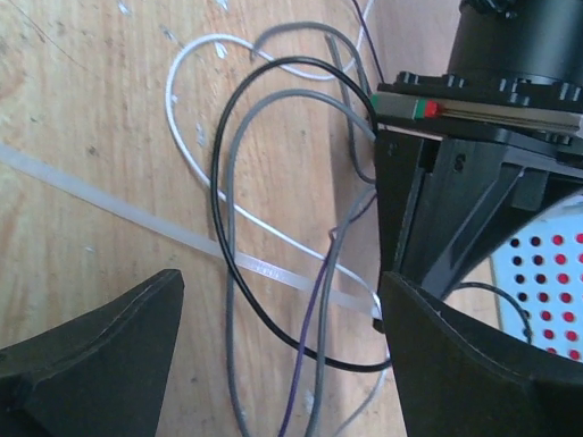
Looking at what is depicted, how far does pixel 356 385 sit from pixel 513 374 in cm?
17.2

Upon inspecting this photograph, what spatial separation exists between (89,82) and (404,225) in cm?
12.0

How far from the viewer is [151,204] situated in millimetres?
154

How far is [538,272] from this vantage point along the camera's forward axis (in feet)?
1.144

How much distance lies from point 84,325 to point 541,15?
17.6 cm

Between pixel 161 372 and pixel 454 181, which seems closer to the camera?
pixel 161 372

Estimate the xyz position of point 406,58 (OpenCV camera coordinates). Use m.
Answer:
(0.078, -0.109, 0.305)

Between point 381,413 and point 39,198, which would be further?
point 381,413

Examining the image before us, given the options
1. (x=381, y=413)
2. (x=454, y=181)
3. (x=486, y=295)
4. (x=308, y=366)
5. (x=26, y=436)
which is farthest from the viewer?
(x=486, y=295)

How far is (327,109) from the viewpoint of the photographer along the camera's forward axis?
234mm

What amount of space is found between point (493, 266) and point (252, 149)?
271mm

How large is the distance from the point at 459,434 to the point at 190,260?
109mm

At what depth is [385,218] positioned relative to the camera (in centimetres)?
17.7

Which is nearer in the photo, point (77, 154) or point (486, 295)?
point (77, 154)

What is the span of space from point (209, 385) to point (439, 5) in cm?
33.6

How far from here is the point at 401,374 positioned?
0.408ft

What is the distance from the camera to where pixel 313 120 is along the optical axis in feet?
0.733

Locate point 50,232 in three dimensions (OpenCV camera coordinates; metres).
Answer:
(-0.070, 0.004, 0.129)

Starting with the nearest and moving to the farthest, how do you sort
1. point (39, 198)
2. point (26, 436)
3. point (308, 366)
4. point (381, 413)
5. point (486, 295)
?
point (26, 436)
point (39, 198)
point (308, 366)
point (381, 413)
point (486, 295)

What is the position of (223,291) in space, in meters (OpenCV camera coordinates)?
(-0.026, 0.028, 0.171)

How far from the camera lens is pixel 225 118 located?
18.0 cm

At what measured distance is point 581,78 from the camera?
0.539 feet

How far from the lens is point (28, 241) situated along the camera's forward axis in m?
0.124
